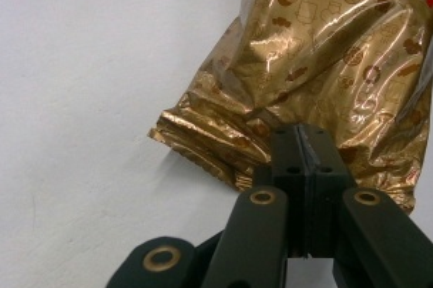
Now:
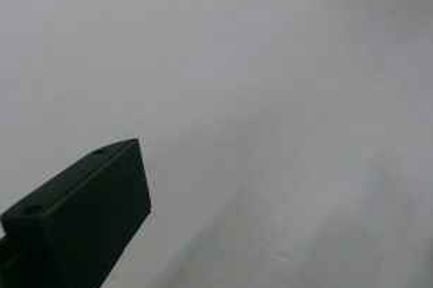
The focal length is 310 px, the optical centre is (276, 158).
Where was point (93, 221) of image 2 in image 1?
on the gripper
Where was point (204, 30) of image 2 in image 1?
out of view
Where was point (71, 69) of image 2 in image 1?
out of view
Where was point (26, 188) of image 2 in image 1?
out of view
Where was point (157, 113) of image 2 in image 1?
out of view
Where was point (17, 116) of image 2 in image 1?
out of view
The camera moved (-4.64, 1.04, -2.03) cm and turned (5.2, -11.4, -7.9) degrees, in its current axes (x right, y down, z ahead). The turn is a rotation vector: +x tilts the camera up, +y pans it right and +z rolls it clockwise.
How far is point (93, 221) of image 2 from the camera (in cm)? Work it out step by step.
Same point in image 1: it moves with the camera, so can't triangulate
Depth: about 6.8 cm
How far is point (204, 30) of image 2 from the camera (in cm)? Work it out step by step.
Same point in image 1: out of view, so can't triangulate
Depth: about 19.3 cm
